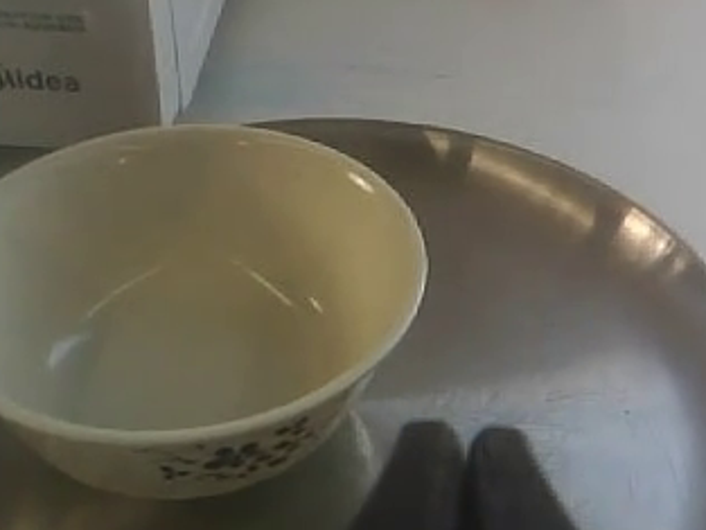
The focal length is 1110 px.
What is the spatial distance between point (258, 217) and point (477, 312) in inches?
3.14

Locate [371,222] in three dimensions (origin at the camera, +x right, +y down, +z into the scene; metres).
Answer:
(0.006, -0.013, 0.346)

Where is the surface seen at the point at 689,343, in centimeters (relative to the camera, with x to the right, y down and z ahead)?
(10.9, 2.6, 35.6)

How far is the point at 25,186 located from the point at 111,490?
100mm

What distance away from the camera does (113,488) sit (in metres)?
0.307

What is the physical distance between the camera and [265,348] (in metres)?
0.360

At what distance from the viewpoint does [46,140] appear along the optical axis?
1.404ft

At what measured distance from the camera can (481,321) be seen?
14.62 inches

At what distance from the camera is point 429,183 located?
423 mm

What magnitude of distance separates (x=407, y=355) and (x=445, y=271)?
0.043 m

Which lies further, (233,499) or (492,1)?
(492,1)

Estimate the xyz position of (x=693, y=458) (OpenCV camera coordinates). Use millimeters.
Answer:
(100, 57, 322)

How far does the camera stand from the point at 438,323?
1.218 ft

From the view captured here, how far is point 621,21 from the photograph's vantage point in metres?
0.548

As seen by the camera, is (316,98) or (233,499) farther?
(316,98)

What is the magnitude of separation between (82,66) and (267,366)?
0.427ft

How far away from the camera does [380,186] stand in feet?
1.125

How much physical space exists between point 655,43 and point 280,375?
0.285 metres

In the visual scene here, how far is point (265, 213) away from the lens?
37.1cm

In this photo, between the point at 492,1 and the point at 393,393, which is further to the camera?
the point at 492,1

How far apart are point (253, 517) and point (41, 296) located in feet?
0.325
